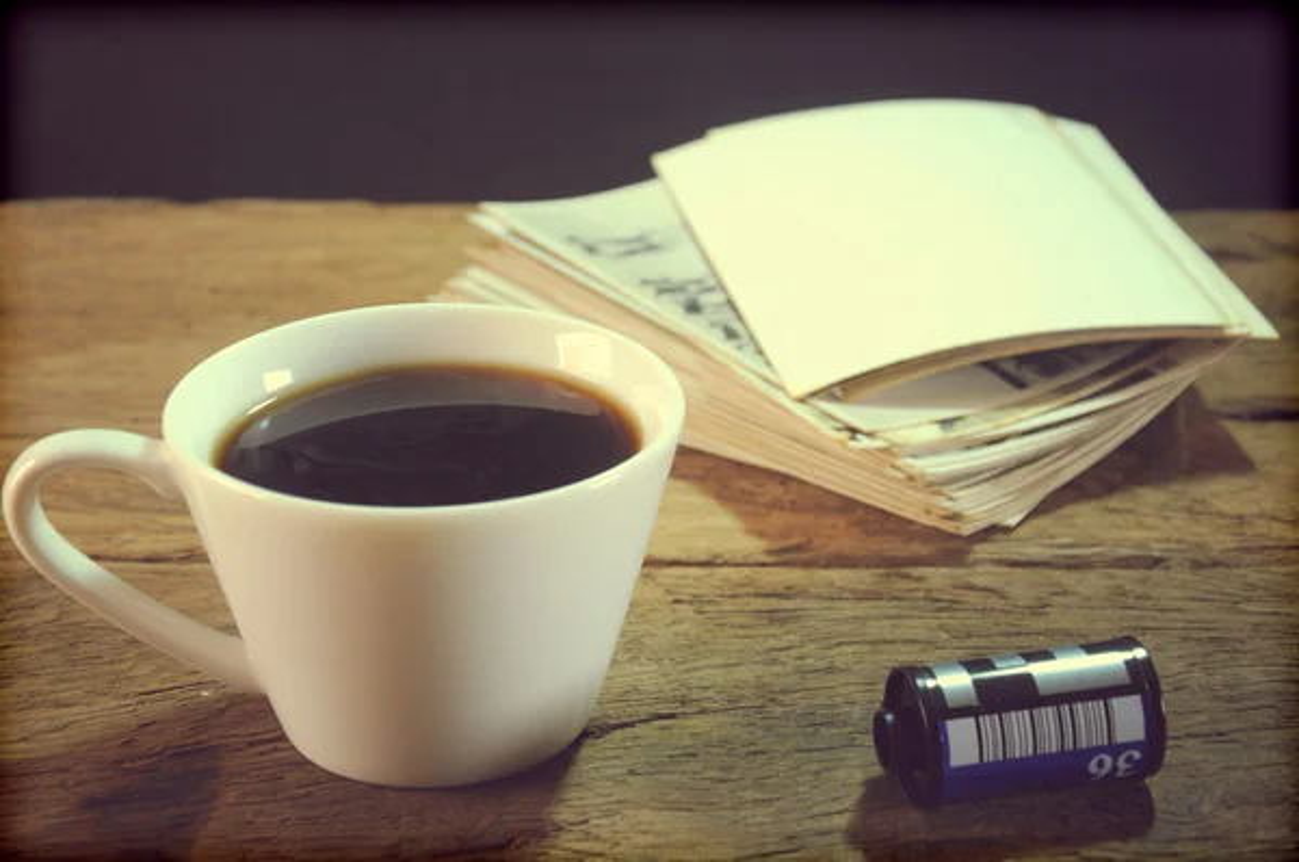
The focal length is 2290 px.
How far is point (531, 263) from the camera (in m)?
0.541
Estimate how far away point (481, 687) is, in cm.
36.1
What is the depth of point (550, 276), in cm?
53.3
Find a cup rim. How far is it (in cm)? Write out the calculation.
Location: (440, 510)
Edge pixels: (163, 427), (683, 406)
Span in the image = √((683 - 163)² + (427 - 406)²) = 520 px
Actual span ≈ 8.3 cm
Distance from the camera = focal length · actual span / span in the image = 2290 · 8.3 / 520 = 36.6 cm
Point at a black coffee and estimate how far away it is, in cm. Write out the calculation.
Location: (429, 436)
Edge pixels: (217, 449), (637, 427)
Span in the image = √((637 - 217)² + (449 - 427)²) = 421 px
Actual span ≈ 7.1 cm
Distance from the camera = focal length · actual span / span in the image = 2290 · 7.1 / 421 = 38.6 cm
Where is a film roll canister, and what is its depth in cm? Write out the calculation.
Location: (1022, 722)
Edge pixels: (875, 739), (1161, 704)
Span in the image = √((1161 - 875)² + (739 - 704)²) = 288 px
Actual span ≈ 4.6 cm
Distance from the camera = focal length · actual span / span in the image = 2290 · 4.6 / 288 = 36.6 cm
